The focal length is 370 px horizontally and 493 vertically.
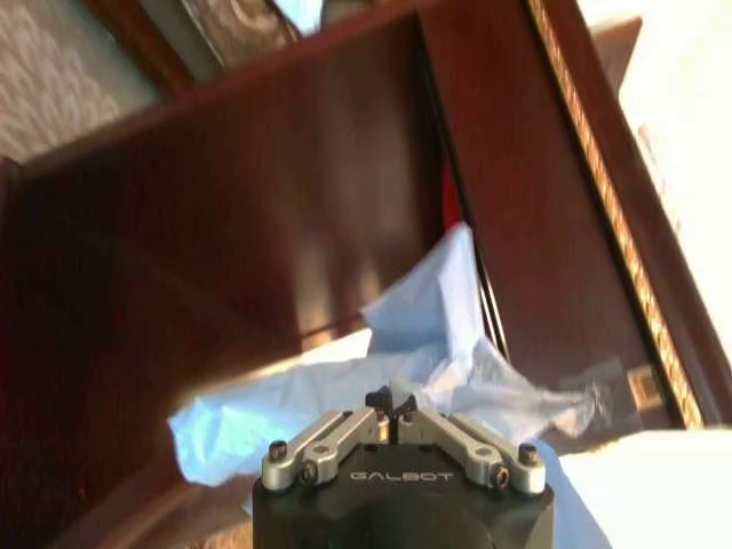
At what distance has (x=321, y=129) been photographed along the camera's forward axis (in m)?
0.535

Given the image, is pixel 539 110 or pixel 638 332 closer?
pixel 638 332

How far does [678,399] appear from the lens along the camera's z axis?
0.332m

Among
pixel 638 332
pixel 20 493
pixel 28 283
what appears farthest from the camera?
pixel 28 283

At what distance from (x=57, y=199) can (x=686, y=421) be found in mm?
778

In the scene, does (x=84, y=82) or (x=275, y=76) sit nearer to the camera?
(x=275, y=76)

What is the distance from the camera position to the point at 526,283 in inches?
15.31

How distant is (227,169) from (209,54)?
0.454 meters

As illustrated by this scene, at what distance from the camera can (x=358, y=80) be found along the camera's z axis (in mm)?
502

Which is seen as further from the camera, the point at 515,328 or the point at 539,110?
the point at 539,110

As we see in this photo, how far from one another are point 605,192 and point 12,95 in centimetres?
89.0

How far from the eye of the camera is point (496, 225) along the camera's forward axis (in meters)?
0.407

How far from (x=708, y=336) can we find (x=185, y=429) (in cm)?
49.4

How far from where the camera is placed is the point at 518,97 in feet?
1.418

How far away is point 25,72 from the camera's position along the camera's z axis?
65.5cm

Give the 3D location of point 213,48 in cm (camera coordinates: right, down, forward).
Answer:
(-32.8, -35.6, 76.8)

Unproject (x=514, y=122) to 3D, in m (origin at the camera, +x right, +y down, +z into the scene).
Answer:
(0.164, -0.133, 0.426)

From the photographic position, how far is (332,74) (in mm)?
493

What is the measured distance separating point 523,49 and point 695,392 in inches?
12.68

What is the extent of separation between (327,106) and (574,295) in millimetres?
358

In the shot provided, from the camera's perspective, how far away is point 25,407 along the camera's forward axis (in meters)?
0.449

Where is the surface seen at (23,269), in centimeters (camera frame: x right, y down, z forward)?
(-46.3, -0.8, 49.2)

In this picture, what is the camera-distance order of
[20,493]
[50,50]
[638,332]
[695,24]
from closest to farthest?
[638,332], [20,493], [50,50], [695,24]
